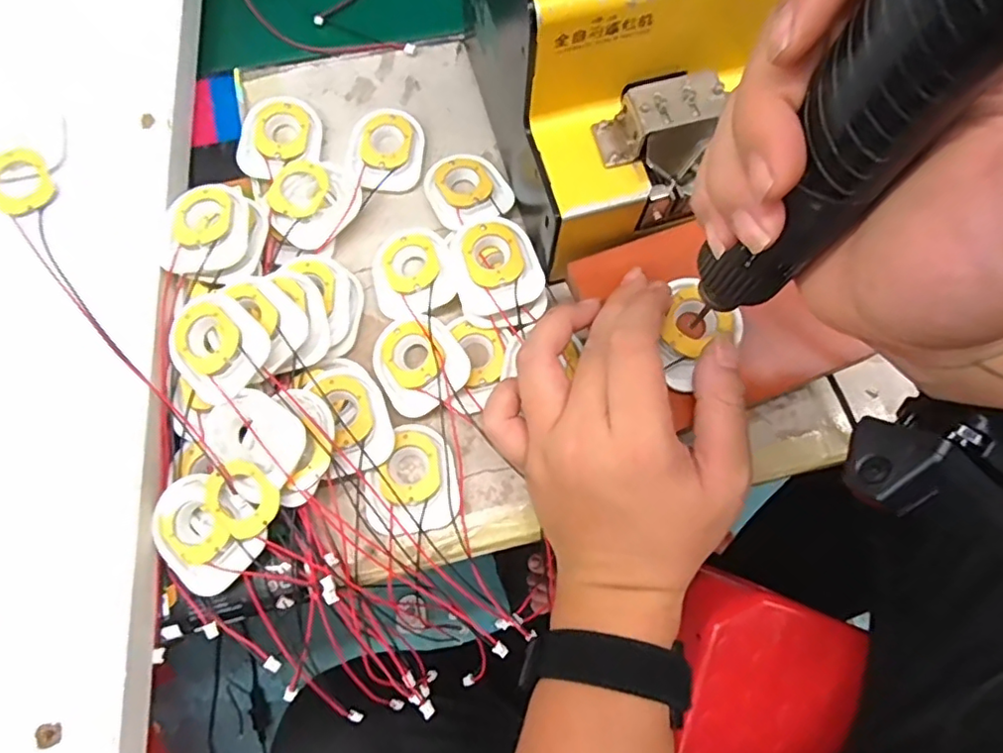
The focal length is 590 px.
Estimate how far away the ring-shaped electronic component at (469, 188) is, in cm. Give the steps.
Edges: (429, 203), (504, 178)
True size ≈ 5.0 cm
Apparent size = √((504 - 429)² + (203 - 178)²) = 79 px
Distance from the camera = focal length · true size / apparent size = 590 · 5.0 / 79 = 37.3 cm
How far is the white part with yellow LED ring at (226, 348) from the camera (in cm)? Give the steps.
Edges: (179, 310), (250, 381)
True size ≈ 5.3 cm
Apparent size = √((250 - 179)² + (381 - 310)²) = 100 px
Distance from the camera = focal length · true size / apparent size = 590 · 5.3 / 100 = 31.3 cm
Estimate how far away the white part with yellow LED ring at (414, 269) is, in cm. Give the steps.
Edges: (414, 229), (414, 315)
True size ≈ 5.2 cm
Apparent size = 315 - 229 = 86 px
Distance from the camera = focal length · true size / apparent size = 590 · 5.2 / 86 = 35.7 cm
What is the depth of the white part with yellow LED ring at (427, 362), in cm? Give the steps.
Edges: (388, 325), (445, 400)
True size ≈ 5.4 cm
Apparent size = √((445 - 388)² + (400 - 325)²) = 94 px
Distance from the camera = focal length · true size / apparent size = 590 · 5.4 / 94 = 33.9 cm
